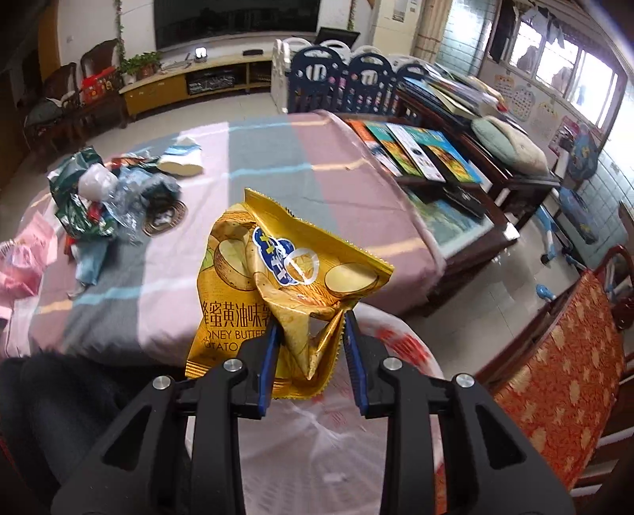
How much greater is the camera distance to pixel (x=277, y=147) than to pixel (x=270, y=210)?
Around 0.320 meters
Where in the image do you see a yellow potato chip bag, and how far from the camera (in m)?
(x=277, y=269), 0.120 meters
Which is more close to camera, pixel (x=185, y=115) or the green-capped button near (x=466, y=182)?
Not found
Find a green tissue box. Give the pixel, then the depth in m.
Not visible
